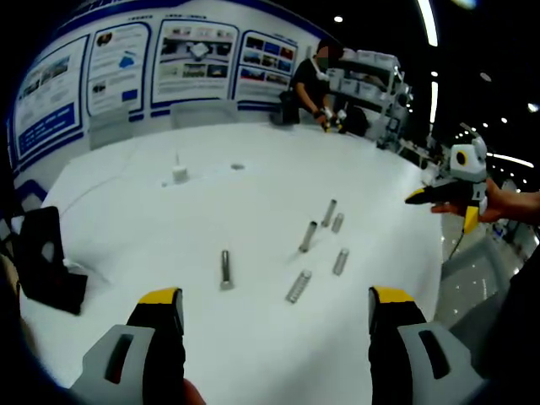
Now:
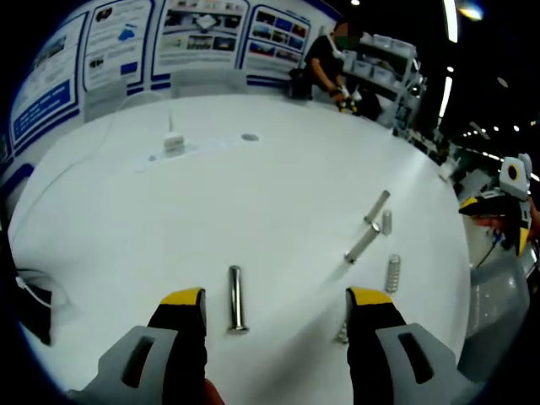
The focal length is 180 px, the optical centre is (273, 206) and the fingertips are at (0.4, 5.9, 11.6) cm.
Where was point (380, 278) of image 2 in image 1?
[331, 264]
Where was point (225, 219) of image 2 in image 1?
[220, 226]
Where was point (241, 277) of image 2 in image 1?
[229, 257]
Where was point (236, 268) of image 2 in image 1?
[227, 252]
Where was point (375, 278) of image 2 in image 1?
[327, 264]
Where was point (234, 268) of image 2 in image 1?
[226, 252]
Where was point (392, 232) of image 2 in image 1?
[341, 230]
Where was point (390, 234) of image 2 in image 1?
[339, 232]
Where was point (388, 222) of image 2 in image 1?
[338, 222]
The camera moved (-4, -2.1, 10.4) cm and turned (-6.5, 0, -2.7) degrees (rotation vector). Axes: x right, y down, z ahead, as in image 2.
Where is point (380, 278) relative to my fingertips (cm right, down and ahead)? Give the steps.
In image 1: (331, 264)
Lens distortion: too large to triangulate
Estimated depth: about 17.5 cm
Right of the camera: about 13.0 cm
Down from the camera: about 8.6 cm
From the fingertips = (right, down, depth) - fingertips = (13.0, 8.6, 17.5) - (0.4, 5.9, 11.6) = (12.6, 2.7, 5.9) cm
Between the fingers? no
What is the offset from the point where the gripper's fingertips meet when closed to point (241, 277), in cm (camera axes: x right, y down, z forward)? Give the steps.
In image 1: (229, 257)
Lens distortion: small
Corrected for the turn = (229, 257) rotated by (6.5, 0, 2.7) degrees = (228, 233)
Shift in y = 233 - 277 = -44 px
Pixels from centre = 233 - 206 = 27 px
Depth = (focal length * move down - pixels from centre * move ahead) / shift = (180 * (-2.1) - 27 * 10.4) / (-44) = (-378 - 280.8) / (-44) = -658.8 / (-44) = 15.0 cm
Right of the camera: about -2.8 cm
Down from the camera: about 6.4 cm
From the fingertips = (right, down, depth) - fingertips = (-2.8, 6.4, 15.0) - (0.4, 5.9, 11.6) = (-3.2, 0.5, 3.4) cm
Between the fingers? no
